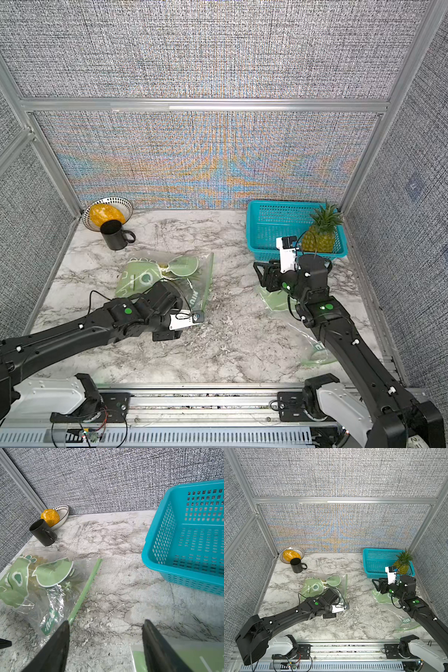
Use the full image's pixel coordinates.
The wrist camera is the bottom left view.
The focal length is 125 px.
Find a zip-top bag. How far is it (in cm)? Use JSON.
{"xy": [47, 573], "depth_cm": 33.3}
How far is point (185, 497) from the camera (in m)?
0.346
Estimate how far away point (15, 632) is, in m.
0.394
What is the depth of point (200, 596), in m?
0.269
